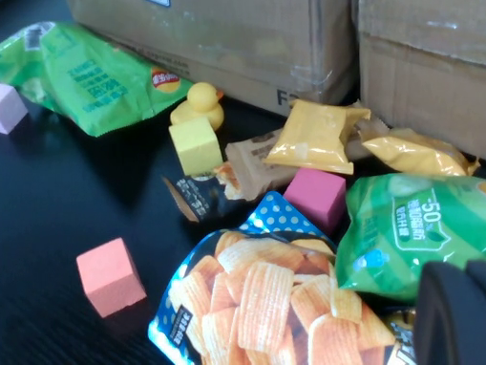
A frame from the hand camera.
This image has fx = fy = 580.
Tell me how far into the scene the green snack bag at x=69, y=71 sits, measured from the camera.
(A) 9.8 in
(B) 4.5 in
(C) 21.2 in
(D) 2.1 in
(C) 21.2 in
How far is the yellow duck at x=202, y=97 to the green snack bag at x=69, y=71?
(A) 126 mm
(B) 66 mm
(A) 126 mm
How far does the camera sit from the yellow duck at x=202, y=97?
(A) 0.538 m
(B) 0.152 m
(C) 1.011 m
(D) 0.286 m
(A) 0.538 m
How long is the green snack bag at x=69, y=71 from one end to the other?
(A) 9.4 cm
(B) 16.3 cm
(B) 16.3 cm
